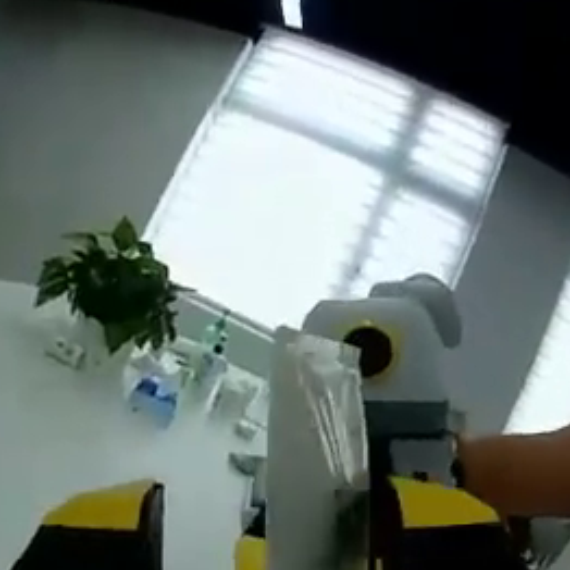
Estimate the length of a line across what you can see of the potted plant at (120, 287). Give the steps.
Actual size ≈ 24.6 cm
Endpoints: (80, 320), (156, 258)
Apparent size = √((156 - 80)² + (320 - 258)²) = 98 px
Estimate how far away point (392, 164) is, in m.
2.562
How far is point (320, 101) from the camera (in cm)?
264.3
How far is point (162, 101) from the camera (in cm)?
270.6
